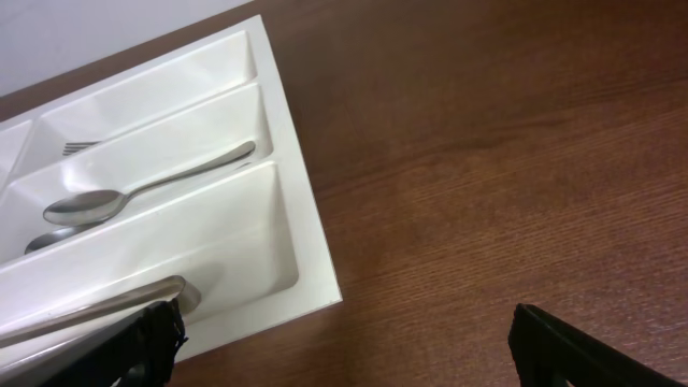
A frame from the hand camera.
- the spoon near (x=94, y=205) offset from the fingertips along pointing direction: 20.1 centimetres
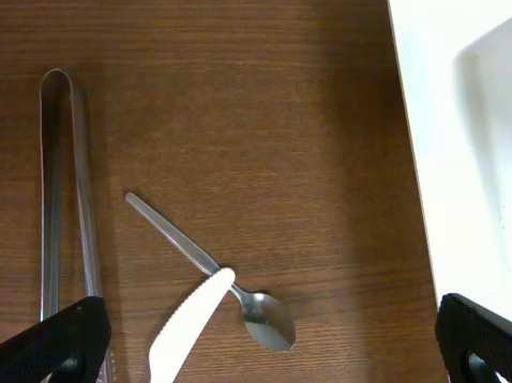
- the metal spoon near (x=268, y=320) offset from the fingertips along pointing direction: 8.5 centimetres
